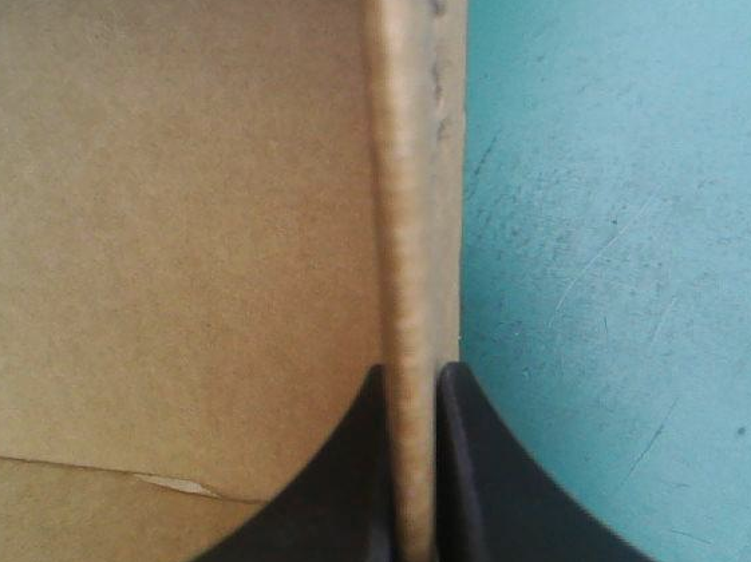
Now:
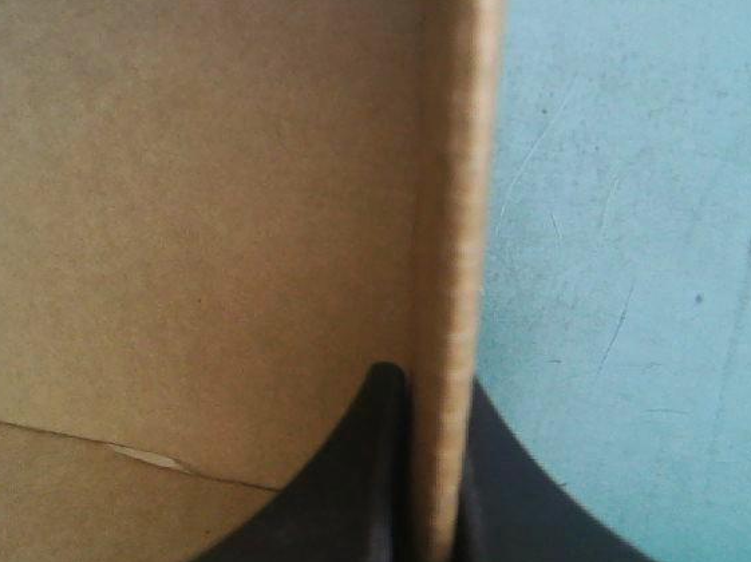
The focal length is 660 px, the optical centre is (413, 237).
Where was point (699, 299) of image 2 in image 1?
[742, 431]
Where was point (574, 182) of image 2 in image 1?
[632, 292]
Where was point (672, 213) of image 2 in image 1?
[727, 340]
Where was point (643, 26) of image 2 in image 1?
[725, 158]
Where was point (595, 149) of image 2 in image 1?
[657, 264]
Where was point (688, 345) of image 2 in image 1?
[723, 475]
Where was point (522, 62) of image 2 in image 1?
[601, 175]
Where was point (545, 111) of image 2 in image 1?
[615, 222]
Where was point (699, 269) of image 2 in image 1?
[747, 401]
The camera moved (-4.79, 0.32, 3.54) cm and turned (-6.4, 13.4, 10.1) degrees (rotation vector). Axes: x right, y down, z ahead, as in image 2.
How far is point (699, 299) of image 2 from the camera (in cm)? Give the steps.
In image 1: (742, 431)
Lens distortion: small
Without the rotation = (742, 431) rotated by (6.4, -13.4, -10.1) degrees = (582, 299)
Shift in x = 582 - 699 = -117 px
Pixels from centre = 582 - 413 = 169 px
Depth = (focal length · move right - pixels from centre · move ahead) / shift = (660 · (-4.79) - 169 · 3.54) / (-117) = (-3161.4 - 598.26) / (-117) = -3759.66 / (-117) = 32.1 cm
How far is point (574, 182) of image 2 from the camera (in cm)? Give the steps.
In image 1: (632, 292)
Lens distortion: small
Without the rotation = (632, 292) rotated by (6.4, -13.4, -10.1) degrees = (470, 193)
Shift in x = 470 - 574 = -104 px
Pixels from centre = 470 - 413 = 57 px
Depth = (focal length · move right - pixels from centre · move ahead) / shift = (660 · (-4.79) - 57 · 3.54) / (-104) = (-3161.4 - 201.78) / (-104) = -3363.18 / (-104) = 32.3 cm
